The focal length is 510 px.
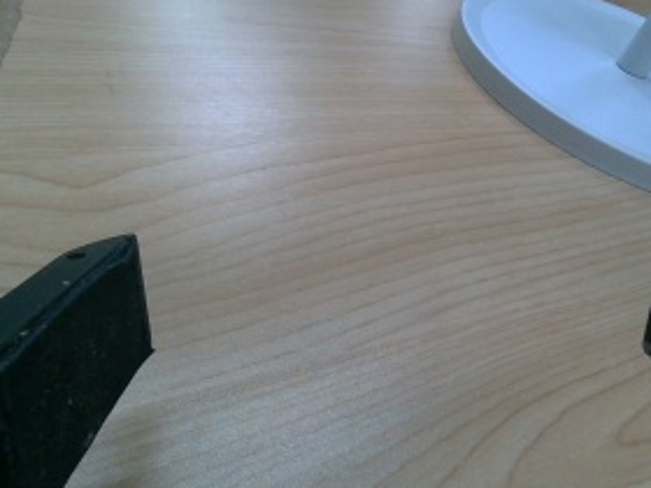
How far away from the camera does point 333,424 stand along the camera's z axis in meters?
0.12

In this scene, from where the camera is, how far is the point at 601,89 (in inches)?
10.05

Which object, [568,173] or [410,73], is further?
[410,73]

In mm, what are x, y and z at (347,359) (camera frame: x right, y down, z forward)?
(6, 30, 131)

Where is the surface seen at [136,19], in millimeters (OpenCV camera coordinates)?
(-81, -97, 220)

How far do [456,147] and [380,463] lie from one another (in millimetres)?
136

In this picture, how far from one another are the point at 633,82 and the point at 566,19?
67 millimetres

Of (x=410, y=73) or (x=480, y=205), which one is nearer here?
(x=480, y=205)

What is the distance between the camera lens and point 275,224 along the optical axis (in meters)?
0.16

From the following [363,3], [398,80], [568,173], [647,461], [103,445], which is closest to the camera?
[103,445]

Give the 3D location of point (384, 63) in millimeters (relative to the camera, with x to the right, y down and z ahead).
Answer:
(29, -87, 242)

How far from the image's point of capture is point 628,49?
0.900 ft

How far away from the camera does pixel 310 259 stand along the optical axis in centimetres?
15.1

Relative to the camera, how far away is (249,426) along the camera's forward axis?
115mm

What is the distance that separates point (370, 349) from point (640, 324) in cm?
9.6

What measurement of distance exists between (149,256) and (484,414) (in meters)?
0.10

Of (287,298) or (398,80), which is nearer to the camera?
(287,298)

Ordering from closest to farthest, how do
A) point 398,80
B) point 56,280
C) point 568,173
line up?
point 56,280 < point 568,173 < point 398,80

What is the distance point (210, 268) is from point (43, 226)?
0.152ft

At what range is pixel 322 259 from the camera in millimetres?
152

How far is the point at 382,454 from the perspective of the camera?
0.381 ft

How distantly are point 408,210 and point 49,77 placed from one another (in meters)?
0.14

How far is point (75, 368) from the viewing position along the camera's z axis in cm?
6.8
